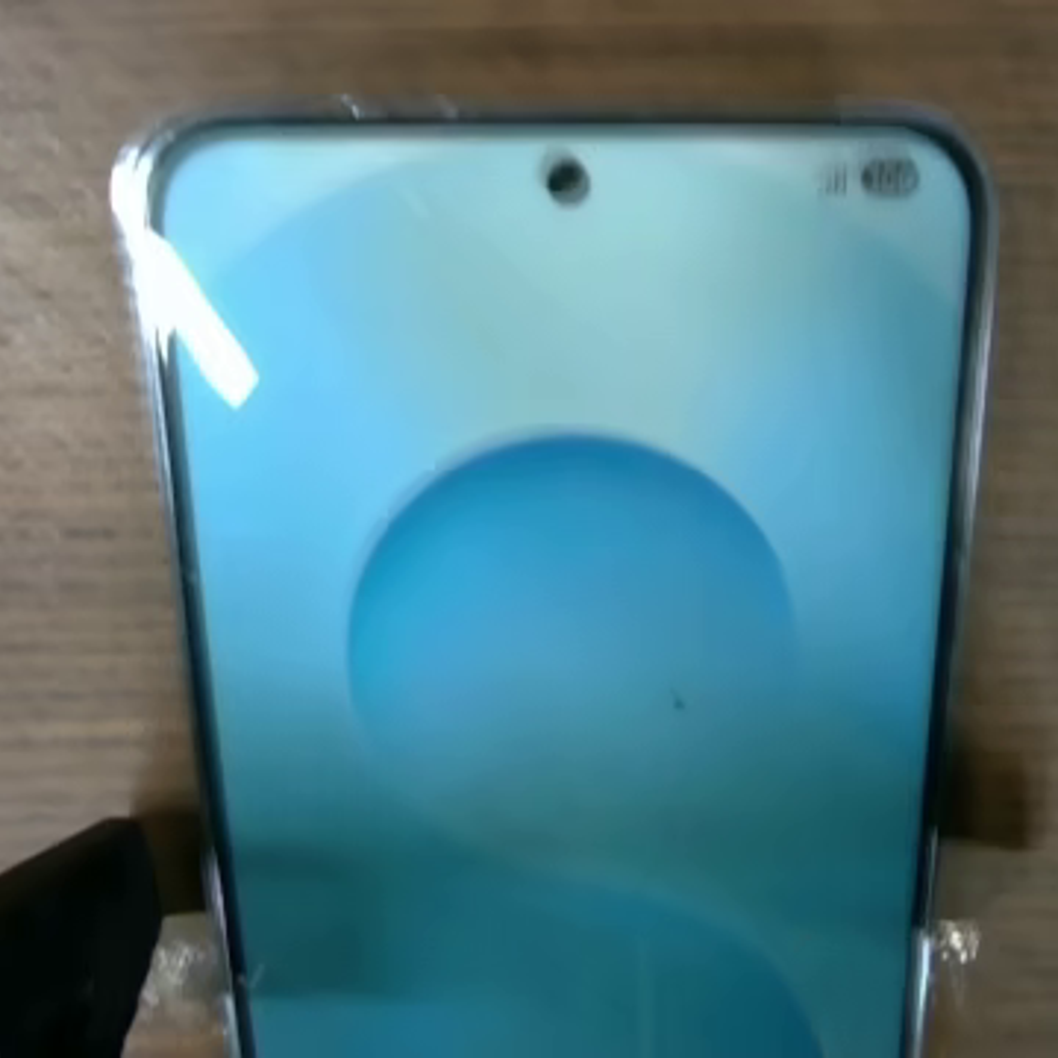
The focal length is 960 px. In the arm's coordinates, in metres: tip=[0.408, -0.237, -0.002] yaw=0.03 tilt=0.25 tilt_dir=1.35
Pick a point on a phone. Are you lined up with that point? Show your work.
Phone: pixel (624, 985)
Where the gripper would land: (615, 867)
Gap right in the picture ≈ 0.002 m
Gap up in the picture ≈ -0.013 m
Picture right, in the arm's axes = (cos(yaw), sin(yaw)) = (cos(0.03), sin(0.03)) = (1.000, 0.030)
Picture up, in the arm's axes = (-sin(yaw), cos(yaw)) = (-0.030, 1.000)
Move = gap right * picture right + gap up * picture up = 0.002 * (1.000, 0.030) + (-0.013) * (-0.030, 1.000) = (0.002, -0.013) m
New position = tip + move = (0.408, -0.237) + (0.002, -0.013) = (0.410, -0.250) m
Length of the move = sqrt(0.002^2 + (-0.013)^2) = 0.013 m
Lined up (within 0.02 m)? 0.013 < 0.02, so yes
